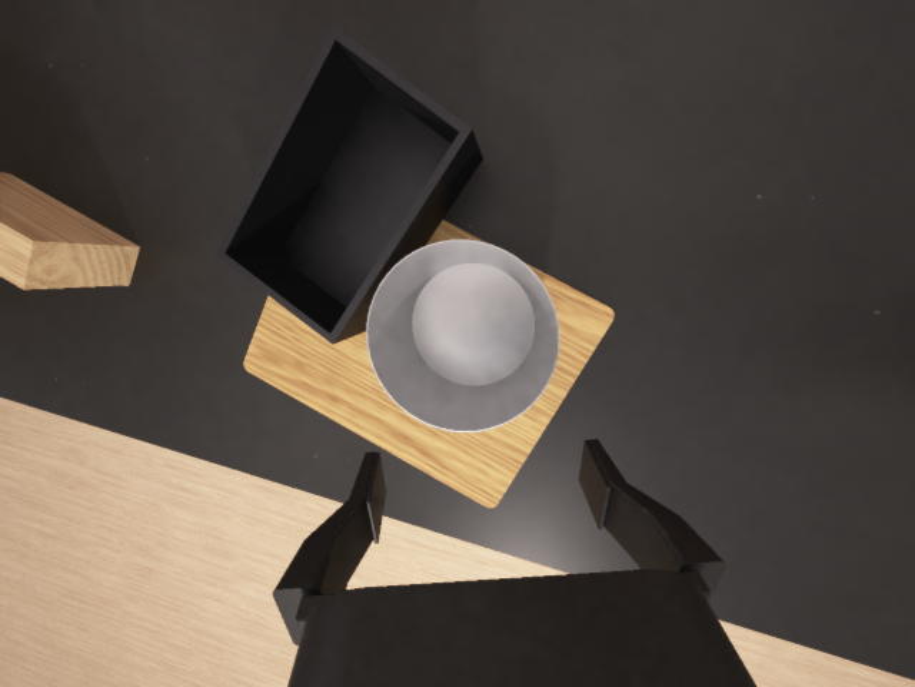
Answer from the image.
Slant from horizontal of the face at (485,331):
0°
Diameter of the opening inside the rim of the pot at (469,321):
141 millimeters
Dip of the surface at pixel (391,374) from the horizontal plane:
81°
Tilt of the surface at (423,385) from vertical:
12°
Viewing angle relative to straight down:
14°
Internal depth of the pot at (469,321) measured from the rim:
72 millimeters
